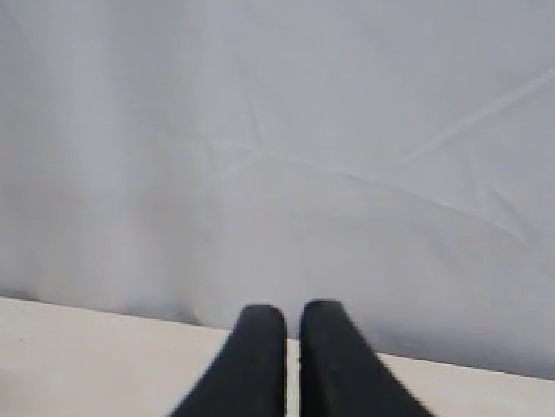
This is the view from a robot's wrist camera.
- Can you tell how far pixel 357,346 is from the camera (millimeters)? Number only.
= 99
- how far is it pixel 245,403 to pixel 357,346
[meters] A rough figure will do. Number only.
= 0.02
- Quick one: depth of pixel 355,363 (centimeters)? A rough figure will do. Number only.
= 9
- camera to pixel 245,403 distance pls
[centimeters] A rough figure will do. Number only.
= 8
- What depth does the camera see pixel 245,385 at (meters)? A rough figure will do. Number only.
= 0.09
